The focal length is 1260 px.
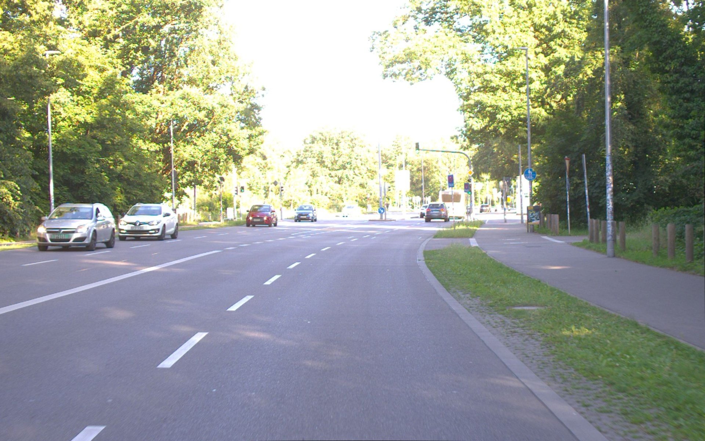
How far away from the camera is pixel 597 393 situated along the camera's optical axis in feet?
33.2

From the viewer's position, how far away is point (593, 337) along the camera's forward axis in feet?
44.9

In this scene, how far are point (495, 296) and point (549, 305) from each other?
5.74ft

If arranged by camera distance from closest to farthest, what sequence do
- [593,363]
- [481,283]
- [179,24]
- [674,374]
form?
[674,374] < [593,363] < [481,283] < [179,24]

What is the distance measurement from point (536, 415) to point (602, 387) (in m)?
1.51

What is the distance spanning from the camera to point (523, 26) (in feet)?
236

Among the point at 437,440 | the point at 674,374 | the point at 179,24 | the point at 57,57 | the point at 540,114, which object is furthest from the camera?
the point at 179,24

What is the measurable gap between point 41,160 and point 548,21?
99.9 ft

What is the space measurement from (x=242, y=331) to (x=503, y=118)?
6005cm

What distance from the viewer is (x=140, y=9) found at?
77.2m

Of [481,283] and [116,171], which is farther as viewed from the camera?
[116,171]

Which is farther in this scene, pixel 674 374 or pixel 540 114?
pixel 540 114

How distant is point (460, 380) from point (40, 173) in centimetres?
4678

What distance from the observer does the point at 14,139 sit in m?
53.0

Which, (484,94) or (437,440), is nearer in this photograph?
(437,440)

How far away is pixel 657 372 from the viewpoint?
35.6ft

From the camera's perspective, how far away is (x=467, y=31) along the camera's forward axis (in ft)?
260

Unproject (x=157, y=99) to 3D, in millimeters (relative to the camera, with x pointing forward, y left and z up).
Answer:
(79109, 12131, 7308)

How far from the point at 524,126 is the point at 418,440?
222 feet

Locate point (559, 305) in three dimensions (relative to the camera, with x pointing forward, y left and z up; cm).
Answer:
(1769, -293, -125)

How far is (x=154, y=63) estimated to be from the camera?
78940mm

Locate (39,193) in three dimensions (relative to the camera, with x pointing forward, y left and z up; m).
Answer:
(54.73, 13.49, 1.00)

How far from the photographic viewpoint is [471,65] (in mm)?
72173
